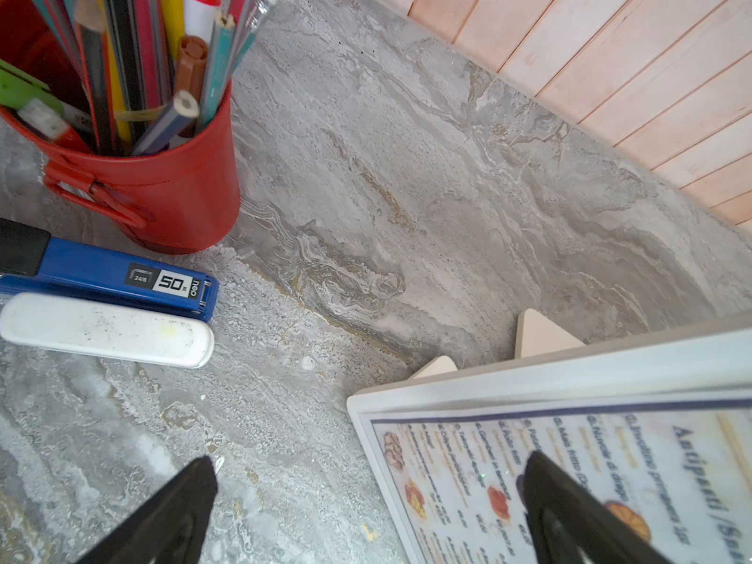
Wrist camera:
1. Considering only the old menu at <706, 468> and the red pencil cup at <170, 196>, is the red pencil cup at <170, 196> in the background or the foreground?
the background
2. Suppose a radar at the camera lens pinged once. Would the echo off the old menu at <706, 468> arrive before the echo off the red pencil cup at <170, 196>?
yes
3. For the longest reach from an image edge to the red pencil cup at <170, 196>, should the arm enter from the right or left edge?
right
4. If we cropped this photo down to only its left half, would the red pencil cup at <170, 196> still be in it?
yes
5. Is the right half of the image free of the old menu at <706, 468>?
no
